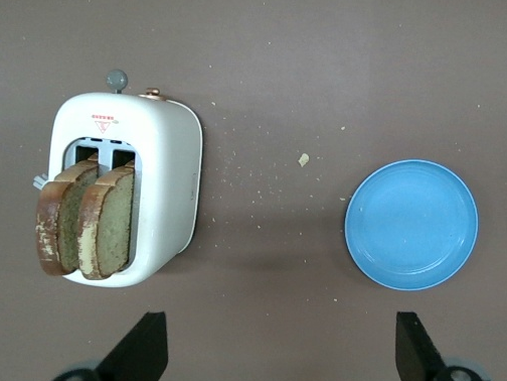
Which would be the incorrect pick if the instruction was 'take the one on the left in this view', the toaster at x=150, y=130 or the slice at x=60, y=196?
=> The toaster
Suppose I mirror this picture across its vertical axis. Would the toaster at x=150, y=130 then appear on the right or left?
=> Right
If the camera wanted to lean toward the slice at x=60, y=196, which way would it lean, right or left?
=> Left
